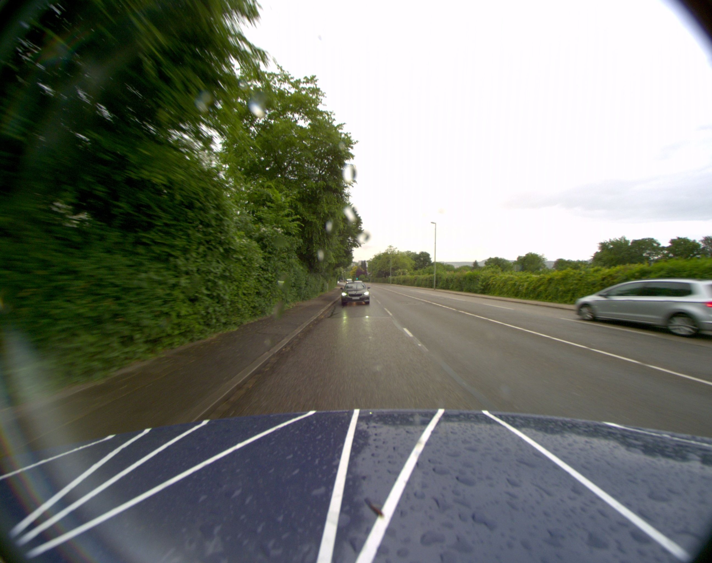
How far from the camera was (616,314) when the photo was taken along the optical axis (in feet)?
27.2

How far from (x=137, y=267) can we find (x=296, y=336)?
13.7ft

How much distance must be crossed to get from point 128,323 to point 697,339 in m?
13.4

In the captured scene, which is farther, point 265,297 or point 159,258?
point 265,297

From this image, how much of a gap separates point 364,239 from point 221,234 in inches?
1231

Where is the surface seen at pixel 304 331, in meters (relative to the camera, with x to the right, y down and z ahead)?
(-1.73, 1.55, 8.17)

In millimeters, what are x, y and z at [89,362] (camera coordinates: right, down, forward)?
(-3682, 1074, 3442)

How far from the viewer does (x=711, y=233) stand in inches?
2137

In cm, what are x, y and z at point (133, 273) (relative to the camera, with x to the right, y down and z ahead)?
(-360, -17, 403)

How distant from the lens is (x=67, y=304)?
2994 millimetres

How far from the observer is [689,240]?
57.5 m

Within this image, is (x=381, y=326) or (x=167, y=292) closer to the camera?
(x=167, y=292)

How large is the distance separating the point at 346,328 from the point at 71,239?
700cm

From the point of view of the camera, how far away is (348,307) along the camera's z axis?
52.3ft

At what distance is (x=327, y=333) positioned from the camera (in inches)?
318

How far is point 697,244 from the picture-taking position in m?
55.6

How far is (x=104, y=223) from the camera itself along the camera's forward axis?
13.0 ft

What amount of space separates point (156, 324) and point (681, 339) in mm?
12903

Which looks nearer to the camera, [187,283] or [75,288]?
[75,288]

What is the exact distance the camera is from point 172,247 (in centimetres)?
466

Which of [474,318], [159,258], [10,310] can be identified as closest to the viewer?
[10,310]

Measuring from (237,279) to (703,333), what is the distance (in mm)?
12459

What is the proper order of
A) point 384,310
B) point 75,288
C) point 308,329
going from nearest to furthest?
point 75,288, point 308,329, point 384,310
